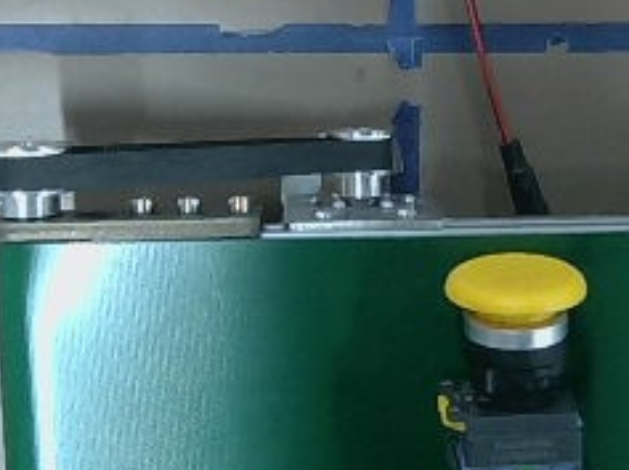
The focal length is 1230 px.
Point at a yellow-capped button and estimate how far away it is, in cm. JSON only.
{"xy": [510, 290], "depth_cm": 34.3}
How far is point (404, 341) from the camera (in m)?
0.36
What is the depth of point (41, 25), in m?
0.42
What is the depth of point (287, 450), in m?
0.37
